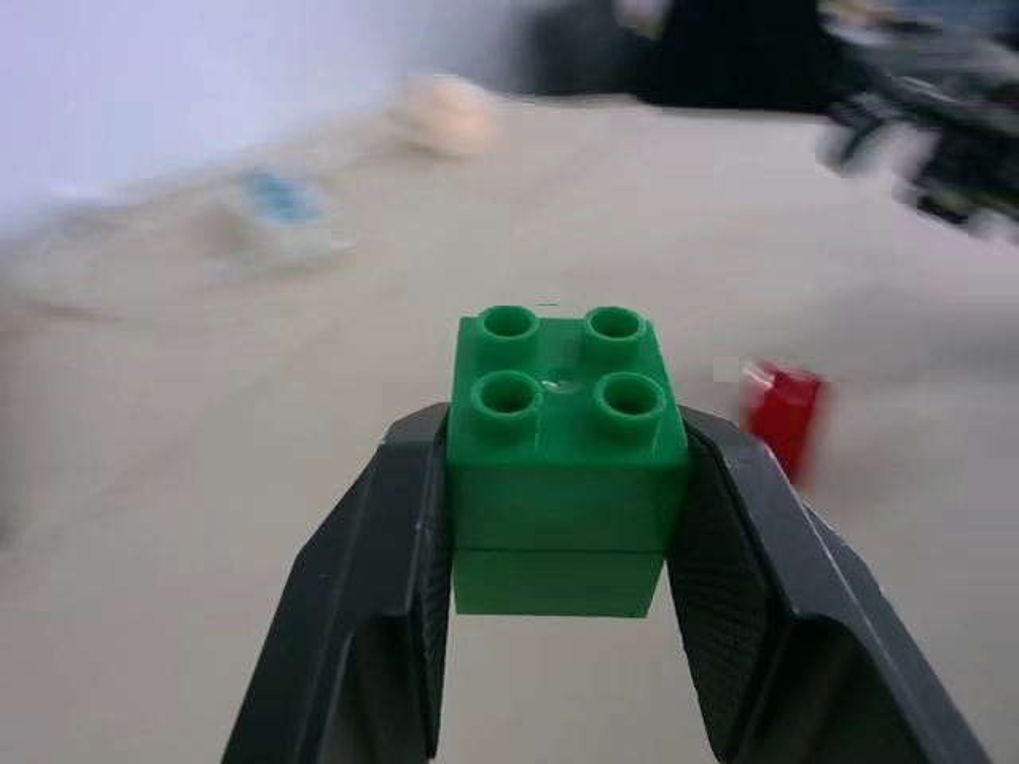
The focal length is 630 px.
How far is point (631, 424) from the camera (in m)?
0.078
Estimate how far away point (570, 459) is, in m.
0.078
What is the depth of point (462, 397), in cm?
8.7
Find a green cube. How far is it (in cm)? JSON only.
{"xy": [558, 462], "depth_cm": 7.8}
